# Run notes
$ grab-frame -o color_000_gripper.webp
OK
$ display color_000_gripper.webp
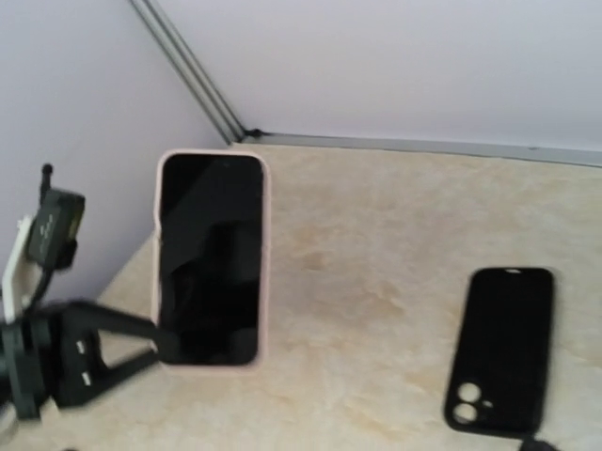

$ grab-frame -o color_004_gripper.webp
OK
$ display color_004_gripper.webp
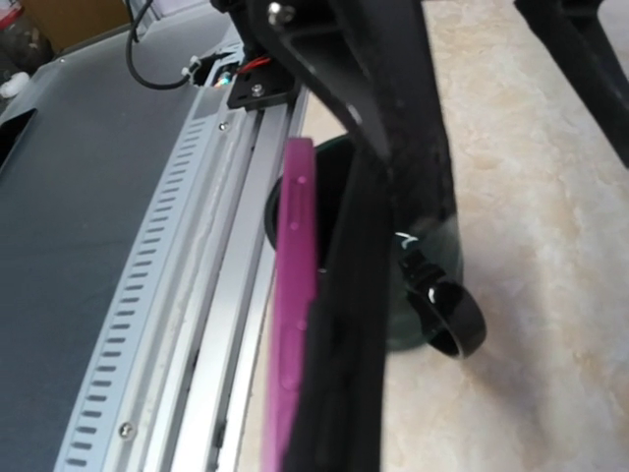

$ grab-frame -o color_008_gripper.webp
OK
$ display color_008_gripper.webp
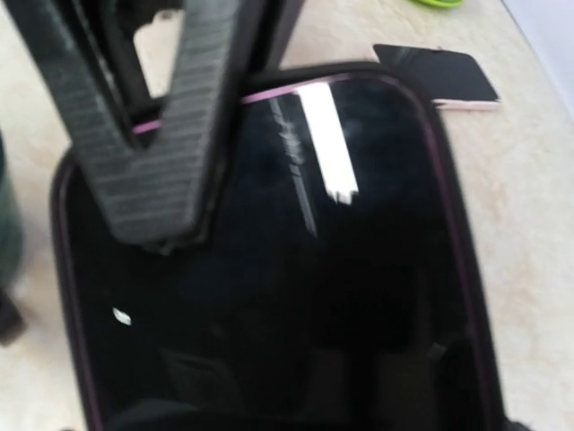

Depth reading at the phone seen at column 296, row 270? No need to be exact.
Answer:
Around 84 mm.
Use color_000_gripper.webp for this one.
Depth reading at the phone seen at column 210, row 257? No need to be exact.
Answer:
It's roughly 320 mm from the lens.
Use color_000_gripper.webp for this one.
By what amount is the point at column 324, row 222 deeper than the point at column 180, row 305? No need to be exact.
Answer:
270 mm behind.
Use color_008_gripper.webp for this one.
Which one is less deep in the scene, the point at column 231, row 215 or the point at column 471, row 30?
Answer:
The point at column 231, row 215 is nearer.
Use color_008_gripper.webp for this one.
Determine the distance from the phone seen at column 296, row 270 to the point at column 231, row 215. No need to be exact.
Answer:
Approximately 16 mm.
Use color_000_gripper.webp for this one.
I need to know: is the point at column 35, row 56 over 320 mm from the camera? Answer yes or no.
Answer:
Yes
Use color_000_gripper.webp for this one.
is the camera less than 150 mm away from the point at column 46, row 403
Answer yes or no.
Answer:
No
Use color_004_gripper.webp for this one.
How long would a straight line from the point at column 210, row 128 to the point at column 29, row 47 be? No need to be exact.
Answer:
Straight line: 555 mm.
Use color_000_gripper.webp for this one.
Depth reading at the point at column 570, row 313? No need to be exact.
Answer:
That's 359 mm.
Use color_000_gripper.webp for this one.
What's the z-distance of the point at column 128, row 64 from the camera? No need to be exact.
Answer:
The depth is 738 mm.
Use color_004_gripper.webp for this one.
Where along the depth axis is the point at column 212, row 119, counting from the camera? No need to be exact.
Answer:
468 mm or so.
